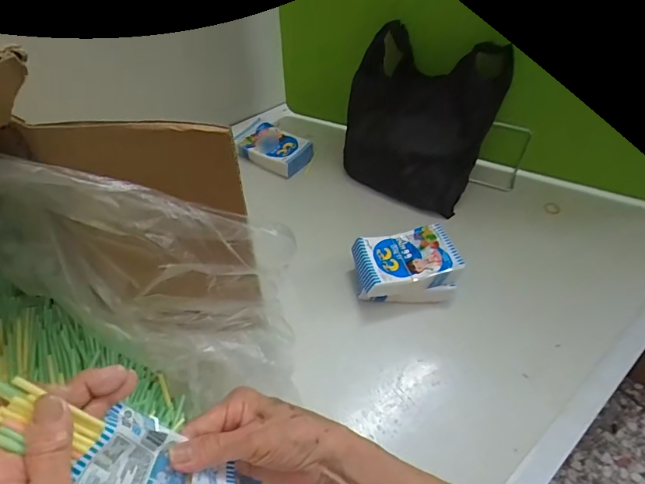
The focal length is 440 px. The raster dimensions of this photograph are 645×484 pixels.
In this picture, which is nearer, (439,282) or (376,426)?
(376,426)

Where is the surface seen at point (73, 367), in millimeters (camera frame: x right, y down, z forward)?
(-220, 111, 387)

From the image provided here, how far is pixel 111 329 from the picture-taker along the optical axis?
1.162 ft

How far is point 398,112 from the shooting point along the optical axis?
57.7 cm

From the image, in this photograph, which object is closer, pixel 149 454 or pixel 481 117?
pixel 149 454

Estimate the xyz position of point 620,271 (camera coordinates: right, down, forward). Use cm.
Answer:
(35.4, 3.5, 51.9)

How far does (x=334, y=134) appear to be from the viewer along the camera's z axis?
2.131 feet

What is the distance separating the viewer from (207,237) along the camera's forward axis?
0.311 metres

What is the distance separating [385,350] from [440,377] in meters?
0.062

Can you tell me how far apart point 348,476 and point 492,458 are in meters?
0.213

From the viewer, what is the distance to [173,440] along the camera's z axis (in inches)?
11.69

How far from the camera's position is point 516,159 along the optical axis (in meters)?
0.644

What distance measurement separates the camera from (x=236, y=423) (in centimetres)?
31.9

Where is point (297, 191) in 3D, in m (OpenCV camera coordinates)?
(-0.036, -0.075, 0.641)

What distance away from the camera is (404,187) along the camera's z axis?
1.951 ft

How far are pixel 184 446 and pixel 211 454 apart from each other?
0.019m

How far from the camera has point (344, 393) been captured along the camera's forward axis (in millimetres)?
441

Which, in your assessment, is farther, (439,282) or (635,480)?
(635,480)

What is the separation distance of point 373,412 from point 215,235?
23.8cm

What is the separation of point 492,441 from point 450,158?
337 millimetres

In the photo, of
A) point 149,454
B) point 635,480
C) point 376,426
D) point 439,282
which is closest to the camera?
point 149,454

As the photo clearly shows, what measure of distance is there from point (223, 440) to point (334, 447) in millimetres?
80

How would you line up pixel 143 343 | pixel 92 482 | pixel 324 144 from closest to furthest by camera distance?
pixel 92 482 < pixel 143 343 < pixel 324 144
